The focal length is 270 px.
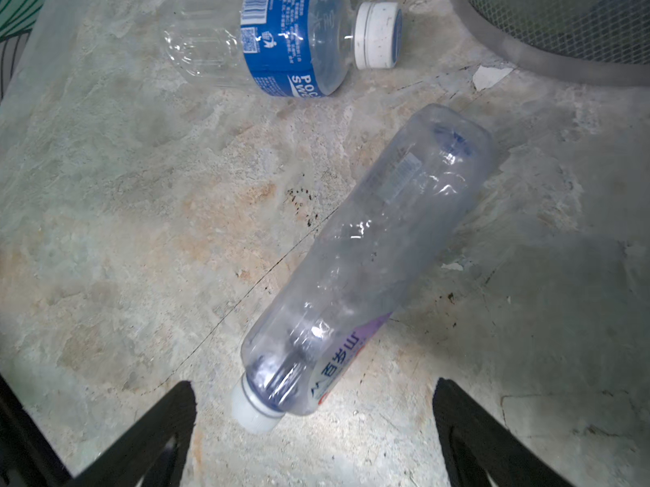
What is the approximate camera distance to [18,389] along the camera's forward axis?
0.869 feet

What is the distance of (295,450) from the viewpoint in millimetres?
178

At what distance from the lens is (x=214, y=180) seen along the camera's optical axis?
0.737 feet

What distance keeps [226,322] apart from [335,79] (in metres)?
0.18

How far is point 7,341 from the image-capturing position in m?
0.28

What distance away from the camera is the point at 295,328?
13.4 cm

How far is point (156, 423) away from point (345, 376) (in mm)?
122

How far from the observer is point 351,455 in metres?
0.17

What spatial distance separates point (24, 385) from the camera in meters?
0.26

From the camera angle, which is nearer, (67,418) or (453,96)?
(453,96)

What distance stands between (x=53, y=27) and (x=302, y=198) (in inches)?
16.76

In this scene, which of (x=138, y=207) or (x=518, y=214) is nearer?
(x=518, y=214)

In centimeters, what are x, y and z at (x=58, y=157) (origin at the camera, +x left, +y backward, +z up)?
(30.2, -29.4, 9.1)

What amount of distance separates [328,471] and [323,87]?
22.5 centimetres

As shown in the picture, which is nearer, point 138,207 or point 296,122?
point 296,122

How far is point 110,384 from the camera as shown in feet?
0.76

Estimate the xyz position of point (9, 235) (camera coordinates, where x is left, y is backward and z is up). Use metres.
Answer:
(0.369, -0.303, 0.009)
